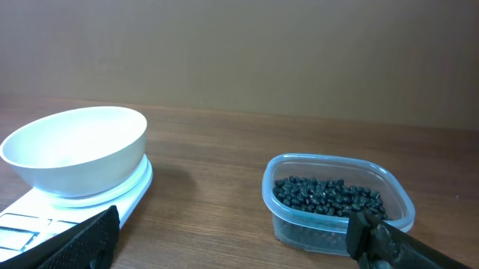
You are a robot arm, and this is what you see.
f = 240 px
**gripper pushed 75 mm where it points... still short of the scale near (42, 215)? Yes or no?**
Yes.

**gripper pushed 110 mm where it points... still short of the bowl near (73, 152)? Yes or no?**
Yes.

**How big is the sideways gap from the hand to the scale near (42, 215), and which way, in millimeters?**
Left: 239 mm.

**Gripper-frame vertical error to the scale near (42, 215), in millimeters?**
Down: 142 mm.

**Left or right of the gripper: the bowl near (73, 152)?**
Left.

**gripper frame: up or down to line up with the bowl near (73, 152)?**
Down.

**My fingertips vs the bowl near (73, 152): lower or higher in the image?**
Lower.

